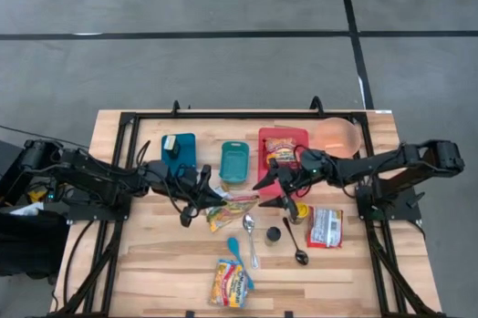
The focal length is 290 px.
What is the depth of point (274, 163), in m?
0.855
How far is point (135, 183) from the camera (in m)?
0.775
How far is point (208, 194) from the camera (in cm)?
78.5
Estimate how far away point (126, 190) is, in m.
0.786
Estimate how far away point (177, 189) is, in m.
0.763
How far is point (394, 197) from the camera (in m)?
0.879
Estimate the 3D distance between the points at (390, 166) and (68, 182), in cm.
84.7
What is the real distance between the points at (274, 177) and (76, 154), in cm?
53.0
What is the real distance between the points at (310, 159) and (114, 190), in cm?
61.0
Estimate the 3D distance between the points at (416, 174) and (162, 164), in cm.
65.6
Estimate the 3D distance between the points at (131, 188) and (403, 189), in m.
0.762
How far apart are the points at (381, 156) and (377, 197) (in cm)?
21.9
